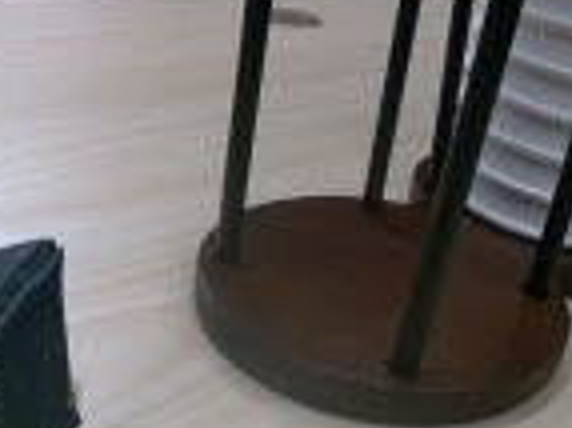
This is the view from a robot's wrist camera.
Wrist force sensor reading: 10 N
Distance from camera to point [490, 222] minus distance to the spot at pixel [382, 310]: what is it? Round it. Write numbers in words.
six centimetres
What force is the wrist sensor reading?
10 N
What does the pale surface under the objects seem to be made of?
It seems to be made of light wood or a wood-look laminate.
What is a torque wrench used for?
It is used to tighten a bolt or nut to a set amount of torque.
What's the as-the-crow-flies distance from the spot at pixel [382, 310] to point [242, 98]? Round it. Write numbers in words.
seven centimetres
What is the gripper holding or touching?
Nothing that can be seen
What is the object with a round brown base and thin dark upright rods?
It looks like a rack or stand with a round base, though only its lower part is in view.
